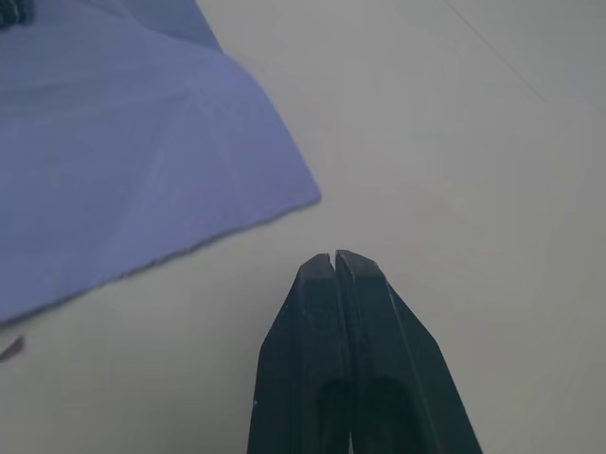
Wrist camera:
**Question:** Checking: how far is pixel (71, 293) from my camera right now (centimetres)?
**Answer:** The depth is 10.2 centimetres.

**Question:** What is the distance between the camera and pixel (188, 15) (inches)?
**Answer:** 6.9 inches from the camera.

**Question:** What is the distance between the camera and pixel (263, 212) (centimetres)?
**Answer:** I'd estimate 13.0 centimetres.

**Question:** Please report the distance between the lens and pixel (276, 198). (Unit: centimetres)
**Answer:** Roughly 13.5 centimetres from the viewpoint.

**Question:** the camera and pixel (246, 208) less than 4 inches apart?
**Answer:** No.

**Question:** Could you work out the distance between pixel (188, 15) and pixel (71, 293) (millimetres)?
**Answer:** It's about 140 millimetres.

